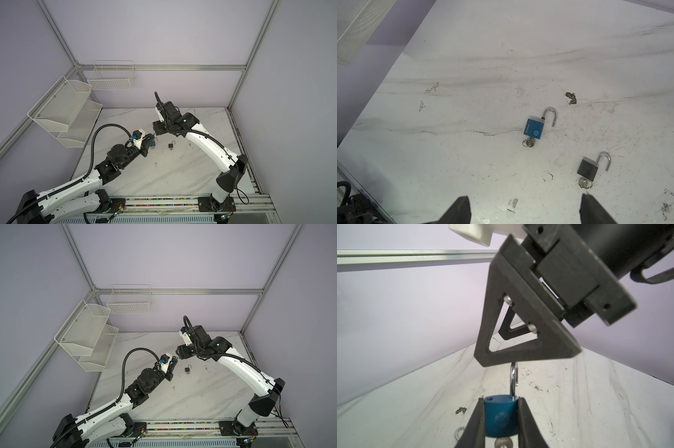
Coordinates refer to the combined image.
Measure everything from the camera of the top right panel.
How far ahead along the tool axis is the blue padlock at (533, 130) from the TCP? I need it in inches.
10.1 inches
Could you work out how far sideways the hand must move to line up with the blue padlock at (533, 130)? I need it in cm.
right by 2.8 centimetres
